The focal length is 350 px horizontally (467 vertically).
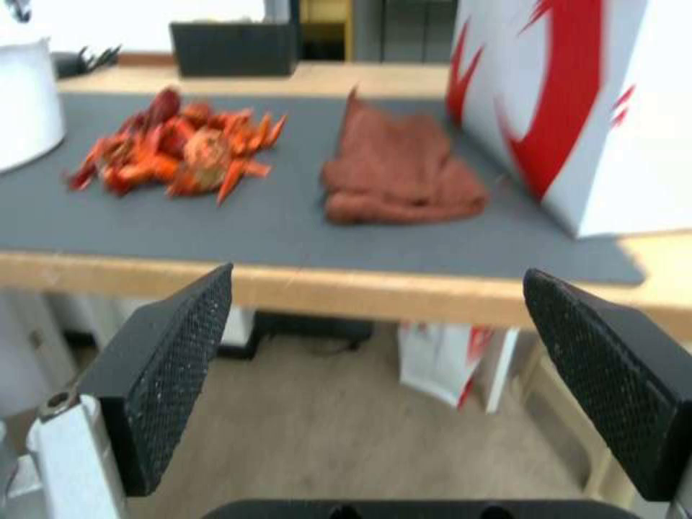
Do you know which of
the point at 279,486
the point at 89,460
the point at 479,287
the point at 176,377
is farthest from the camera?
the point at 279,486

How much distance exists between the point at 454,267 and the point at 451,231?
40 millimetres

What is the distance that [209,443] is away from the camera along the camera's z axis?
0.938 m

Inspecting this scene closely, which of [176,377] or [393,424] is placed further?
[393,424]

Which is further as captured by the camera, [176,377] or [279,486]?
[279,486]

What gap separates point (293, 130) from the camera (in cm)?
44.0

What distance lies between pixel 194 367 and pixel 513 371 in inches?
43.83

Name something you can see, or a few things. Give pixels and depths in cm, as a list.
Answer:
- folded rust-brown towel (397,170): 31.1 cm

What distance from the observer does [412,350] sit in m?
1.004

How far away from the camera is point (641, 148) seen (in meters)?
0.242

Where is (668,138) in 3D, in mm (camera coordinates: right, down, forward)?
(222, -63, 240)

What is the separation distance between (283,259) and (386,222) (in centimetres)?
8.7

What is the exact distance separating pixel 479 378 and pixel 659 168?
0.846m

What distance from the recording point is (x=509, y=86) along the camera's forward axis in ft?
1.107

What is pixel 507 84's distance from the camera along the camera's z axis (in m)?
0.339

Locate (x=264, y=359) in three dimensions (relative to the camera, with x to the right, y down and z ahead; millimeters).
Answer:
(-261, 238, 1122)

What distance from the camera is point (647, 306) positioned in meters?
0.216

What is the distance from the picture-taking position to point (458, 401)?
3.219ft
